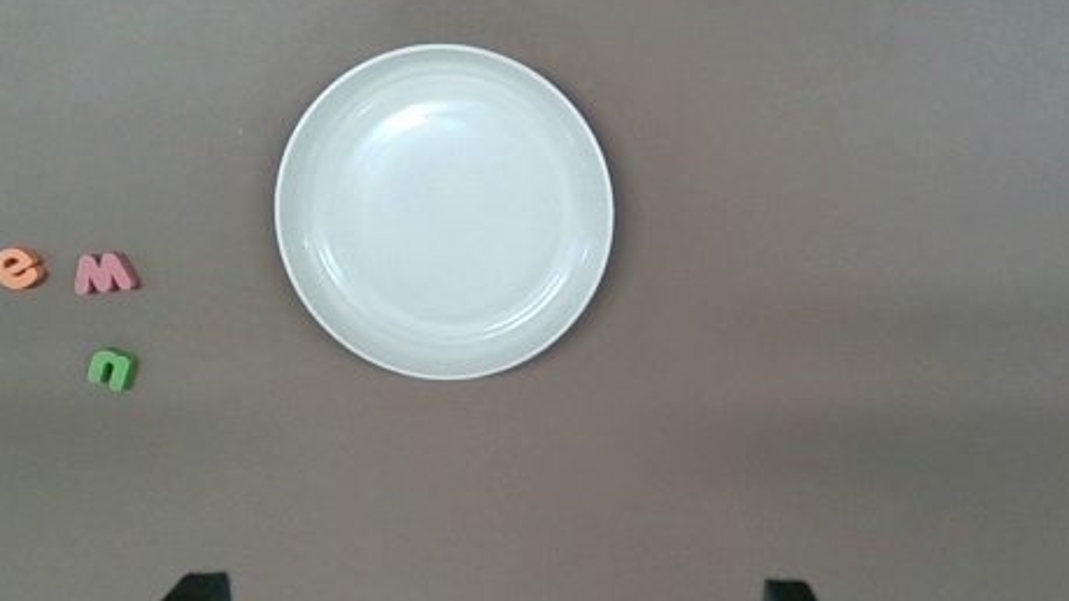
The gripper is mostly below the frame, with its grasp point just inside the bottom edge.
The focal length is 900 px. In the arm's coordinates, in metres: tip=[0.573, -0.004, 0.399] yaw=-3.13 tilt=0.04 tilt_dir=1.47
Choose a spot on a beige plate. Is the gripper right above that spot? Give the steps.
Beige plate: pixel (443, 210)
Where the gripper would land: (543, 271)
Error right in the image: about -0.061 m
Error up in the image: about 0.039 m
Image right, in the arm's axes = (cos(yaw), sin(yaw)) = (cos(-3.13), sin(-3.13)) = (-1.000, -0.012)
Image up, in the arm's axes = (-sin(yaw), cos(yaw)) = (0.012, -1.000)
Move = error right * image right + error up * image up = -0.061 * (-1.000, -0.012) + 0.039 * (0.012, -1.000) = (0.061, -0.038) m
Goal = tip + move = (0.573, -0.004) + (0.061, -0.038) = (0.634, -0.042) m
Length of the move = sqrt(0.061^2 + (-0.038)^2) = 0.072 m
Lined up (within 0.02 m)? 0.072 >= 0.02, so no
